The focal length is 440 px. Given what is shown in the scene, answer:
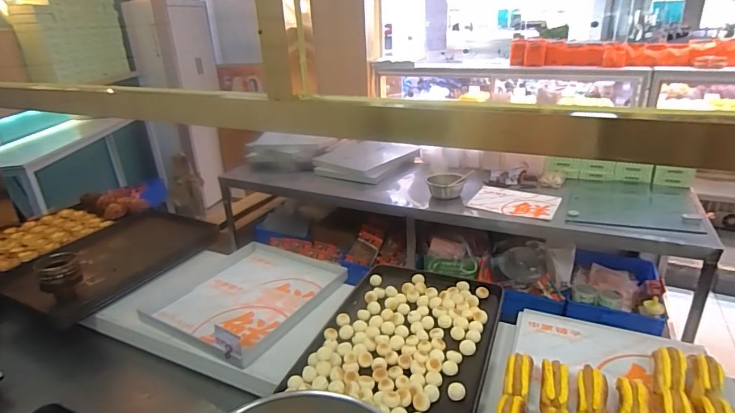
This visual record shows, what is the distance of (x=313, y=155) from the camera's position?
2.706 metres

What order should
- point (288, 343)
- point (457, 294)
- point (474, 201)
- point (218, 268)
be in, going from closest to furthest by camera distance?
1. point (288, 343)
2. point (457, 294)
3. point (218, 268)
4. point (474, 201)

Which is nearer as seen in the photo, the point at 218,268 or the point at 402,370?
the point at 402,370

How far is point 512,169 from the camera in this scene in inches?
93.56

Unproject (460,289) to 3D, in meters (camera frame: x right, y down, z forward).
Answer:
(0.261, 0.233, 1.233)

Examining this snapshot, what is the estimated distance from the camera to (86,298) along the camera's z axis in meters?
1.264

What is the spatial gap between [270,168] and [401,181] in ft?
2.620

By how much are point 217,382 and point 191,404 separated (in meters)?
0.071

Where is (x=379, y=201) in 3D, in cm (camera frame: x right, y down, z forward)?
(5.7, -2.6, 215.0)

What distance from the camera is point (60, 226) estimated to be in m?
1.746

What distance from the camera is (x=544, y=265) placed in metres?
2.221

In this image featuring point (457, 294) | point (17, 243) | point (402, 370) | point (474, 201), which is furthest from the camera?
point (474, 201)

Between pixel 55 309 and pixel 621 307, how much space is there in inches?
83.95

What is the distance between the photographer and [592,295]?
6.623 feet

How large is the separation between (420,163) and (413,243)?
0.531 meters

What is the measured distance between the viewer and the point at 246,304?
4.135ft

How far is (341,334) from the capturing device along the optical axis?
42.72 inches

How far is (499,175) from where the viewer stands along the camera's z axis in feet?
7.655

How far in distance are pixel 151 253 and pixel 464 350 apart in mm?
1063

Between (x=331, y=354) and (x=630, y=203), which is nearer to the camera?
(x=331, y=354)

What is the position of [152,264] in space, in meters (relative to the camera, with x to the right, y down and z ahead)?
(-0.684, 0.185, 1.399)

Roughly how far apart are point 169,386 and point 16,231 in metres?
1.131

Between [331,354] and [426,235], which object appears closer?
[331,354]
